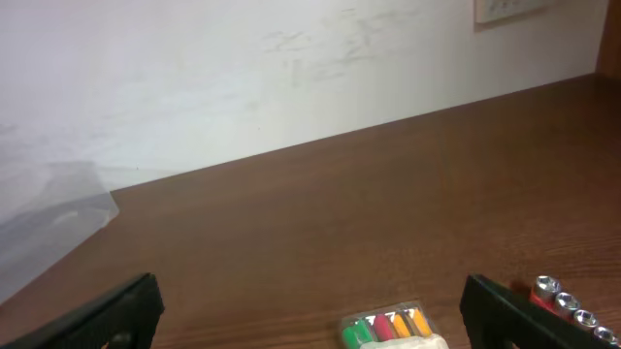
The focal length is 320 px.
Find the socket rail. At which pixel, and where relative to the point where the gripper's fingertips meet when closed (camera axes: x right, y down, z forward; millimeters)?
[563, 303], offset (179, 57, 124)

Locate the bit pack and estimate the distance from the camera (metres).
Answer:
(393, 328), 0.234 metres

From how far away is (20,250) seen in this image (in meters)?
0.521

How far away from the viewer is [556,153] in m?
0.413

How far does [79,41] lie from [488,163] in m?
0.670

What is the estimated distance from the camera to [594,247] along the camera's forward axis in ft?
0.918

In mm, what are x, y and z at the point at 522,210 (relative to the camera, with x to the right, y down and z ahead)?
(233, 41, 339)

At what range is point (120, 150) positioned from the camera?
0.619 metres

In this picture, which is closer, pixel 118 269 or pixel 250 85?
pixel 118 269

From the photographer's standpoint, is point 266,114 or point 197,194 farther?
point 266,114

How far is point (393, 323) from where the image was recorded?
9.34 inches

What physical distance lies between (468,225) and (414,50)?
1.181 feet

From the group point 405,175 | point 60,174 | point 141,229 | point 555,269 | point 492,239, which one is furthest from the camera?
point 60,174

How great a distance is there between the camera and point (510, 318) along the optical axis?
0.234 ft

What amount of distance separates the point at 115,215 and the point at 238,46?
0.369 m

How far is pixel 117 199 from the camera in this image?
0.613 m

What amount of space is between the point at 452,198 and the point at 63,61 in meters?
0.653

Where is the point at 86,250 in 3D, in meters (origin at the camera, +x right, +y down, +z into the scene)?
(-0.335, 0.118, 0.474)

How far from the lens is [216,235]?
43.3cm
